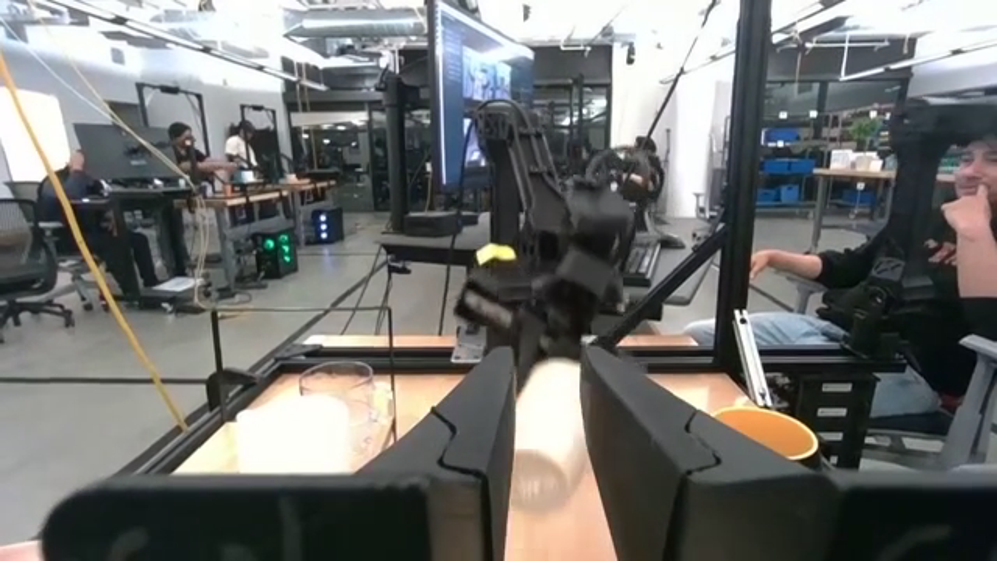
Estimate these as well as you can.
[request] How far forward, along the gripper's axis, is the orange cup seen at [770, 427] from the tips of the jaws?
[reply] About 11.4 inches
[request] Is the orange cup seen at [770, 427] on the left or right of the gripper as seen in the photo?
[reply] Right
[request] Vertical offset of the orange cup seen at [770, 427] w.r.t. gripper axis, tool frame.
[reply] 8.7 inches down
